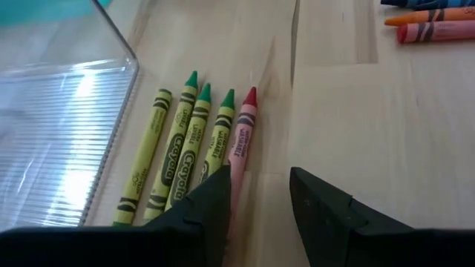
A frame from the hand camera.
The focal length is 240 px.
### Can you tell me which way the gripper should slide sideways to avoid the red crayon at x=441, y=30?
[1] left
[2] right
[1]

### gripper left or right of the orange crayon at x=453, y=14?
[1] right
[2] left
[2]

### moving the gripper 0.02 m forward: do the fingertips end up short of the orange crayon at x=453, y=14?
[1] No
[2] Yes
[2]

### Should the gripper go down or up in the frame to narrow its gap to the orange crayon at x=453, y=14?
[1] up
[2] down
[1]

